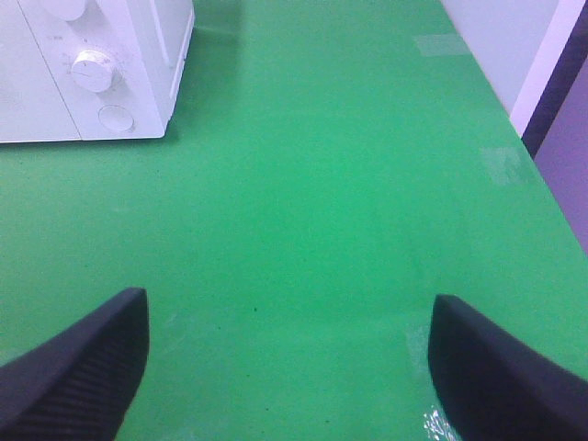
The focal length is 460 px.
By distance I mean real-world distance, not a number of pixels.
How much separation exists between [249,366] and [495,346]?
1.002ft

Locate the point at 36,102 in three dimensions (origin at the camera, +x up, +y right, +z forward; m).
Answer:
(0.104, -0.266, 0.479)

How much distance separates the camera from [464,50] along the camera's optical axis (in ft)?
2.200

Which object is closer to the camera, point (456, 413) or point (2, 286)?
point (456, 413)

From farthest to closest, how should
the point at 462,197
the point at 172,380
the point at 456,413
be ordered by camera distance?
the point at 462,197 → the point at 172,380 → the point at 456,413

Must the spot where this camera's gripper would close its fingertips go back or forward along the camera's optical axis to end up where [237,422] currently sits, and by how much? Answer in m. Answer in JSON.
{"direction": "forward", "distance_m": 0.222}

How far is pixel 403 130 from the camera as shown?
55.5cm

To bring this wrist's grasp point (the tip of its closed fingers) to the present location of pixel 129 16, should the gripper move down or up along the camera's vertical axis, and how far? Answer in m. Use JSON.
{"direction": "up", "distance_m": 0.198}

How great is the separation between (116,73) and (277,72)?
24.1 cm

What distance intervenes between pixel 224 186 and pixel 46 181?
7.55 inches

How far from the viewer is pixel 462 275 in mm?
423

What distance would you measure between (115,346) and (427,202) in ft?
1.396

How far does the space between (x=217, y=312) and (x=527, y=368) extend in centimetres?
34.0

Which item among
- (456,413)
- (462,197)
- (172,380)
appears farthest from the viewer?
(462,197)

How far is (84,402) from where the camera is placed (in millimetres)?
83

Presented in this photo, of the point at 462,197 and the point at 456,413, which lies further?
the point at 462,197

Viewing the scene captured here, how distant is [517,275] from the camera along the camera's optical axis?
42.3cm

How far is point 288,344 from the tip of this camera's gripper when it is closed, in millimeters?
273

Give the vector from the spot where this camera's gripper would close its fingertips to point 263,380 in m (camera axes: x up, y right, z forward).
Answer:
(-0.108, -0.025, 0.241)

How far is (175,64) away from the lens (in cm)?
57.2

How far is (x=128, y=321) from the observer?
101mm

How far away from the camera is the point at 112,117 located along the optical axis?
493mm

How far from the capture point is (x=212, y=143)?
537 millimetres

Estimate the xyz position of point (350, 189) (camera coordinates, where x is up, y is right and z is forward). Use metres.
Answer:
(0.015, 0.060, 0.492)

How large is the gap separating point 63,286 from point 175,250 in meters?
0.101

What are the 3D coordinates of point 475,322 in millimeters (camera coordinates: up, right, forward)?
(-26, 39, 100)

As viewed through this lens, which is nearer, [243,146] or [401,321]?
[401,321]
